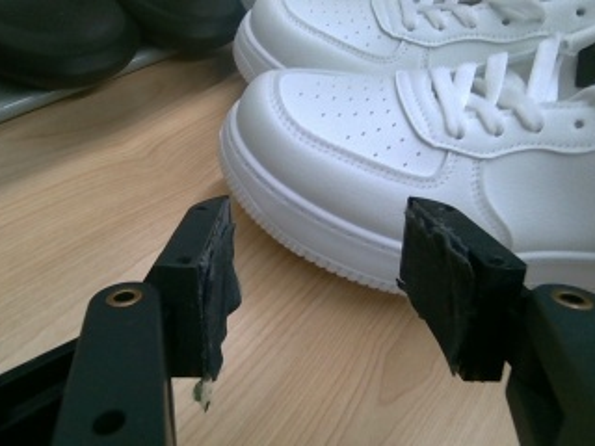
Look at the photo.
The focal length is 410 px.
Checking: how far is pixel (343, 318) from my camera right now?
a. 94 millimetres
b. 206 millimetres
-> b
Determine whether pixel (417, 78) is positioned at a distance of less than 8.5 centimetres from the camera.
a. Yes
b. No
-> b
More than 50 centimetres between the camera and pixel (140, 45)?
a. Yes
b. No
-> b
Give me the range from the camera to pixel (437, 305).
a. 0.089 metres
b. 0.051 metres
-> a
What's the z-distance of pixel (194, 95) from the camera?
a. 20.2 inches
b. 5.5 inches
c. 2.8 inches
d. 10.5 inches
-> d
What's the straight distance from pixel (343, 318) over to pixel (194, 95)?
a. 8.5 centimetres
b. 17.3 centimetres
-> b
